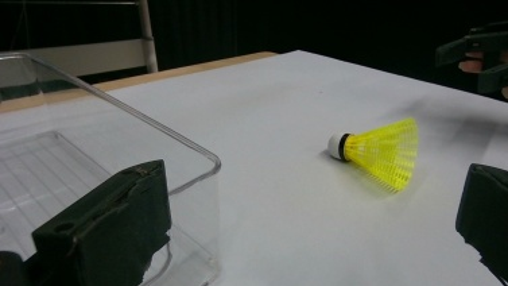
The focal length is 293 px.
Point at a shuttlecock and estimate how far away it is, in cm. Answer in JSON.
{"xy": [382, 153], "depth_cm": 26.5}
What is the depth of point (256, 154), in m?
0.293
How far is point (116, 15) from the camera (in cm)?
159.8
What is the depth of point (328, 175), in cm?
27.3
